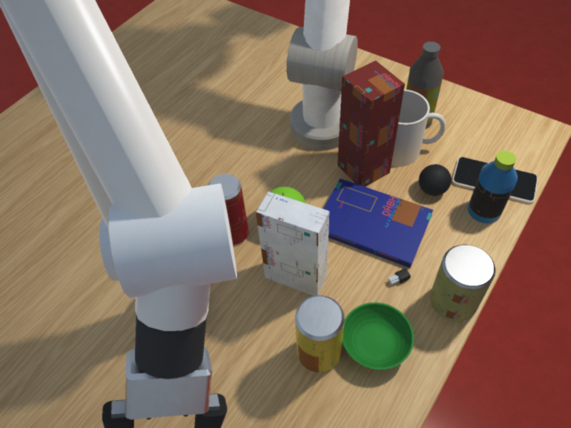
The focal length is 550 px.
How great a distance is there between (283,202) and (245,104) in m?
0.452

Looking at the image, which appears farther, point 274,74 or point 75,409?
point 274,74

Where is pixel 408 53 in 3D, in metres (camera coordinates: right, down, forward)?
(0.595, -0.775, 2.646)

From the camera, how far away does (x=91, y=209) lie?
1.004m

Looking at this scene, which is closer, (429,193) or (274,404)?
(274,404)

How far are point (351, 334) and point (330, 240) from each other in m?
0.181

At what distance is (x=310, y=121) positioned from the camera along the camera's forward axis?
3.443 feet

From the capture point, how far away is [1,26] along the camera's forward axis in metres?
2.925

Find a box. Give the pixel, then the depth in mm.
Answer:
(368, 122), 869 mm

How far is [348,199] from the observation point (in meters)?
0.974

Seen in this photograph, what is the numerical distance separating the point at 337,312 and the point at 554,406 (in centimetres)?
125.0

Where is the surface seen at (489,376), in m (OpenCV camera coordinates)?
(0.632, 0.504, 1.697)

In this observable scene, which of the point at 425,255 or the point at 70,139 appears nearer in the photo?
the point at 70,139

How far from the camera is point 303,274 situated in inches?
32.94

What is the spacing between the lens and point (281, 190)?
92.1 cm

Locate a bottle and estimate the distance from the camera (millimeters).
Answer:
(493,188), 877 millimeters

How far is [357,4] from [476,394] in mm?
2083

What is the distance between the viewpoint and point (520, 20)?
2.767 metres

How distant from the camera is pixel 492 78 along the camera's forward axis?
2.514 m
